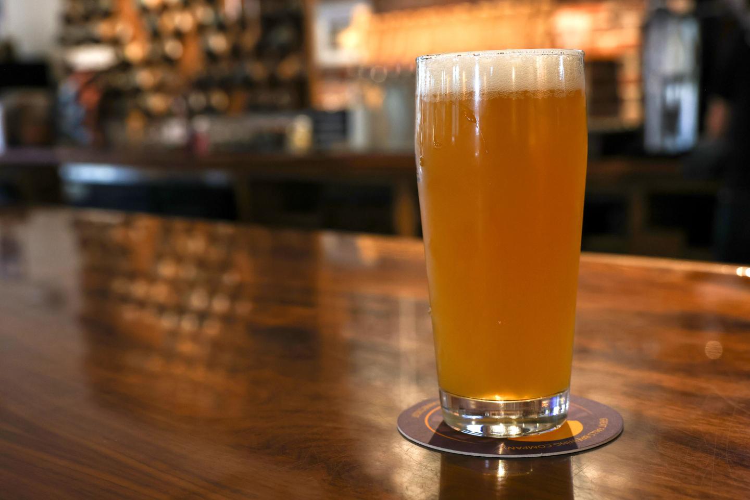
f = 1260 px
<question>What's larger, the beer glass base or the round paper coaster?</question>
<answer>The round paper coaster is larger.</answer>
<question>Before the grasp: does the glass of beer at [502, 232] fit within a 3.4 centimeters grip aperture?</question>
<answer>no</answer>
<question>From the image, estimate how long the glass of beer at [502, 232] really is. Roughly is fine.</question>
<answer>around 17 centimeters</answer>
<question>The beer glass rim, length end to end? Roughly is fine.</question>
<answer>7 centimeters.</answer>
